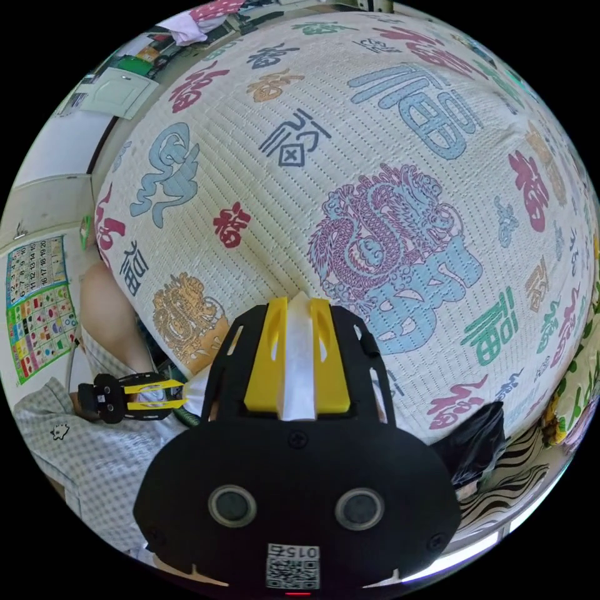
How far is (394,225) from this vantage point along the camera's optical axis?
0.452 ft

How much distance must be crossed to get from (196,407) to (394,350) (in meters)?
0.342

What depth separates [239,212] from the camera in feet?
0.539

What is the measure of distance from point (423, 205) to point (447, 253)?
0.171 ft

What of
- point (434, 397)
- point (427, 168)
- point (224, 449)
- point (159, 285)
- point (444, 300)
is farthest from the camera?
point (159, 285)

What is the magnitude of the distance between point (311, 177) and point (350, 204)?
1.74 inches

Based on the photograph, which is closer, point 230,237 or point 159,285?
point 230,237

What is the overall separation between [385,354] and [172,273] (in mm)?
296

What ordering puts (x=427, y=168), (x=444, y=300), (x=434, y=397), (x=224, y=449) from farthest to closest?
1. (x=434, y=397)
2. (x=444, y=300)
3. (x=427, y=168)
4. (x=224, y=449)

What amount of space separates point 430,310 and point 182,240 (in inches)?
12.04

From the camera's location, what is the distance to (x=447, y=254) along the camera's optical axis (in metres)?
0.134

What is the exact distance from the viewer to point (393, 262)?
0.149m

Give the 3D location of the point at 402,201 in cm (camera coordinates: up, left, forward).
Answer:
(9.3, -9.4, 12.9)

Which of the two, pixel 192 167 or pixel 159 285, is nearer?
pixel 192 167

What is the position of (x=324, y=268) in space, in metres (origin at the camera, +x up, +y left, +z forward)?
(0.034, -0.022, 0.166)

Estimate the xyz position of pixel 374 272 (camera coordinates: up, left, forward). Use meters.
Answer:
(0.030, -0.070, 0.156)

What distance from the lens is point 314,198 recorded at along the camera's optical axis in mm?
146

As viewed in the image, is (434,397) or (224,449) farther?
(434,397)

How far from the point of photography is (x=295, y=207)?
0.499ft

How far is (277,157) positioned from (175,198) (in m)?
0.148

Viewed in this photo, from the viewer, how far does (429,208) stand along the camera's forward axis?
125 mm

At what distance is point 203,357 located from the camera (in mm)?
247

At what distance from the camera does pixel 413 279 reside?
149 millimetres
